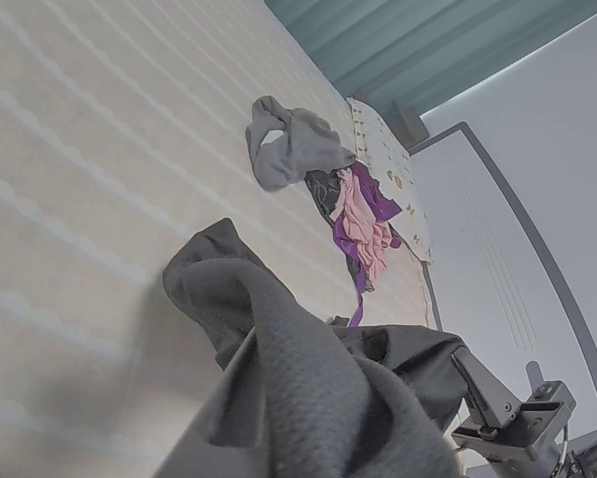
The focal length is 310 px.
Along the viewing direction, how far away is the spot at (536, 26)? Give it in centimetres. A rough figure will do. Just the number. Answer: 122
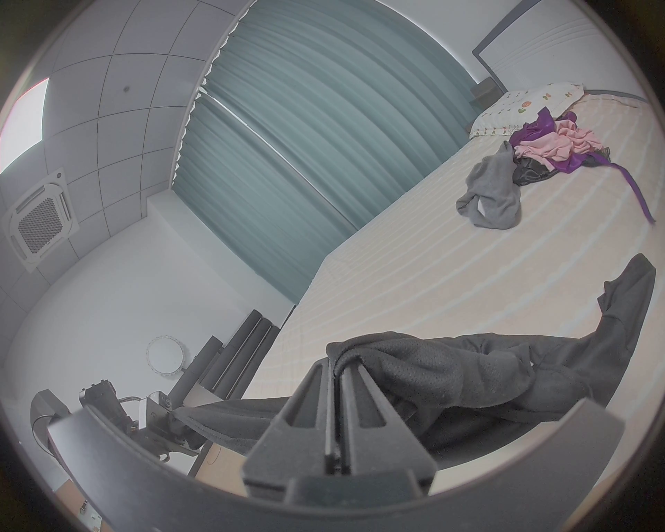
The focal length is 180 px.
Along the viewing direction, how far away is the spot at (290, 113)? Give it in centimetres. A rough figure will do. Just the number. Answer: 130
